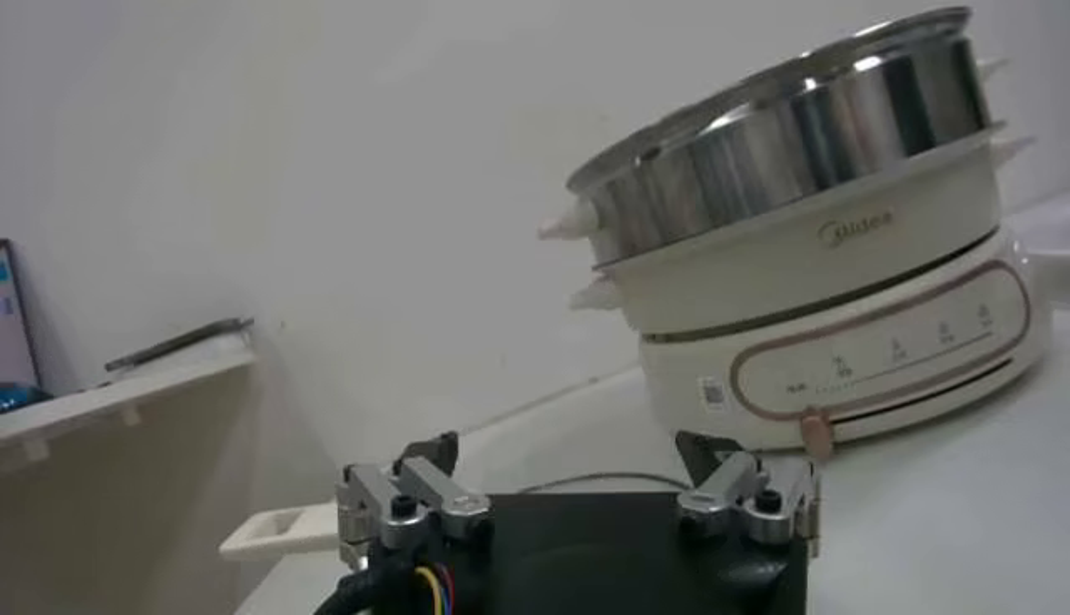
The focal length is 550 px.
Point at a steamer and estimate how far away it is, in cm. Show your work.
Location: (805, 152)
Opposite edges: (738, 81), (881, 431)
Apparent span = √((881 - 738)² + (431 - 81)²) = 378 px
Actual span ≈ 21.0 cm
Distance from the camera = focal length · actual span / apparent span = 550 · 21.0 / 378 = 30.6 cm
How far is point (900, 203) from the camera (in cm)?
29.1
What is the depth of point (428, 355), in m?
0.745
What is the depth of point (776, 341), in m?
0.316
